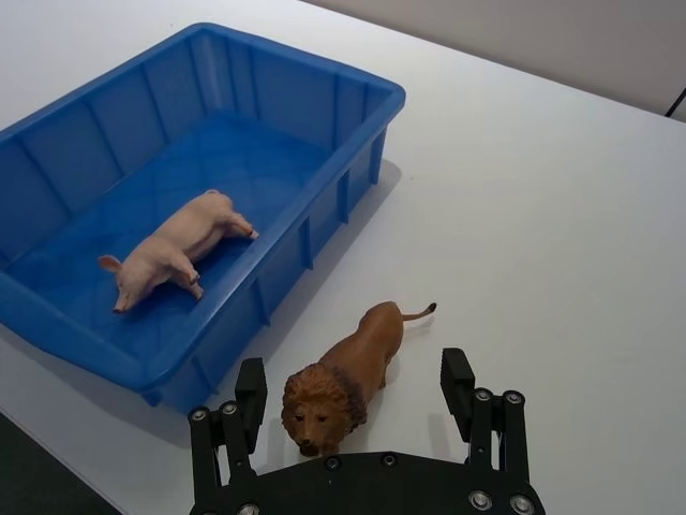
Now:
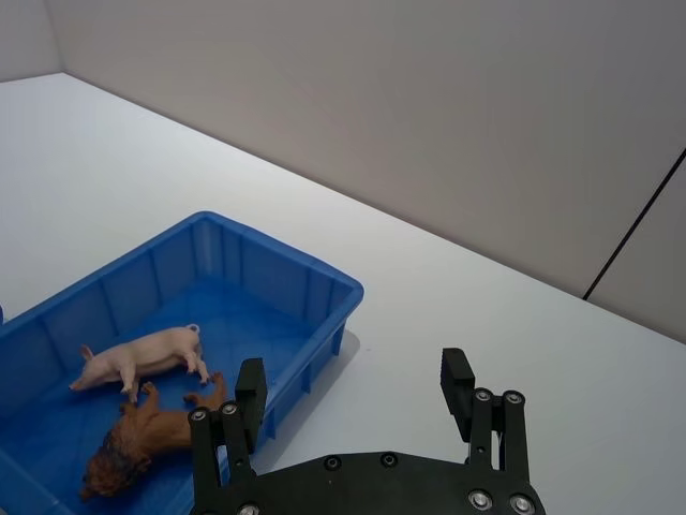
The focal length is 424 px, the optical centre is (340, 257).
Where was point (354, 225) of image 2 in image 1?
[383, 52]
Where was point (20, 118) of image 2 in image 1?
out of view
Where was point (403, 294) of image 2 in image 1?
[448, 120]
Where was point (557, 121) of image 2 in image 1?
out of view
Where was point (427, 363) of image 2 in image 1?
[481, 188]
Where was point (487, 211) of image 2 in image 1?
[549, 13]
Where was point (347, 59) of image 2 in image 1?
out of view
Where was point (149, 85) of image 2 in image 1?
out of view
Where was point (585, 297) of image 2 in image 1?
[669, 114]
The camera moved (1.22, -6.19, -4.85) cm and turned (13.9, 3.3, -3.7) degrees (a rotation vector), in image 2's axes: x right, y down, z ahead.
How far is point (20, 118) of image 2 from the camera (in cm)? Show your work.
Same point in image 1: out of view, so can't triangulate
Depth by eye ≈ 64.7 cm
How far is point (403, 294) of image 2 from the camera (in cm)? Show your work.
Same point in image 1: (448, 120)
Lens distortion: small
Without the rotation = (448, 120) rotated by (-13.9, -3.3, 3.7) degrees = (423, 234)
Parallax in y = 234 − 294 = -60 px
Pixels from centre = 234 − 257 = -23 px
Depth = (focal length × move down − pixels from centre × move ahead) / parallax = (424 × (-6.19) − (-23) × (-4.85)) / (-60) = (-2624.56 − 111.55) / (-60) = -2736.11 / (-60) = 45.6 cm
